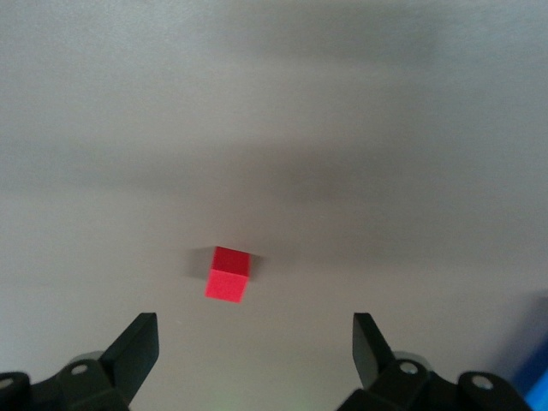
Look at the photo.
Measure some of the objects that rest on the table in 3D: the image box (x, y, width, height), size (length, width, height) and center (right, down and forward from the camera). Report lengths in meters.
- red cube: [206, 247, 45, 56]; [0.042, 0.033, 0.019]; [-0.041, 0.062, 0.300] m

